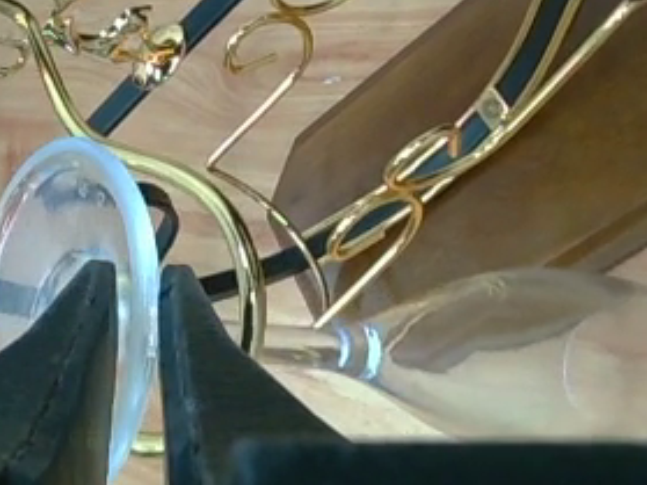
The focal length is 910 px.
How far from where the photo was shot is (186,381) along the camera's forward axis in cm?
9.4

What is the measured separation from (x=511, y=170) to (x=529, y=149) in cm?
1.2

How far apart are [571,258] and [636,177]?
41 millimetres

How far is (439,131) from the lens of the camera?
40.4 cm

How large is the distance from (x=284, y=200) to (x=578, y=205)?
0.15m

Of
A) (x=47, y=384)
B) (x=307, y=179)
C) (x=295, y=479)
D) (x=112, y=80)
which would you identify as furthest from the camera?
(x=112, y=80)

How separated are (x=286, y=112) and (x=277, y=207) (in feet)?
0.18

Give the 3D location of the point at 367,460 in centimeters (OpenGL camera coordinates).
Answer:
(0.2, -0.8, -3.5)

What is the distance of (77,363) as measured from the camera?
0.321ft

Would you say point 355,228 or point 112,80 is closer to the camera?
point 355,228

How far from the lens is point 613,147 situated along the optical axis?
0.38 metres

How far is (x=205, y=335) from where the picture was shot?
0.11 meters

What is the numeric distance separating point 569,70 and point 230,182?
0.18 m

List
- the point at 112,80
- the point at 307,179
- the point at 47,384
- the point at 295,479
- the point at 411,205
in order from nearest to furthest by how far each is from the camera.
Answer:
the point at 295,479
the point at 47,384
the point at 411,205
the point at 307,179
the point at 112,80

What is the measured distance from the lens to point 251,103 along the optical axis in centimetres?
50.6

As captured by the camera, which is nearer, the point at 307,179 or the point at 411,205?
the point at 411,205

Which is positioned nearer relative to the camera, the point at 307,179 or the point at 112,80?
the point at 307,179

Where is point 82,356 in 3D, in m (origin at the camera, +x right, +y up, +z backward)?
(-0.027, -0.013, -0.101)

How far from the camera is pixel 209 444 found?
7.7 centimetres

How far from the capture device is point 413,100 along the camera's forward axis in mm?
436

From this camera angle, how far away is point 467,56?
0.42 m

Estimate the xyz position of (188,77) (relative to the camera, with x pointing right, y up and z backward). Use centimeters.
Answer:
(-8.1, 9.9, -53.3)
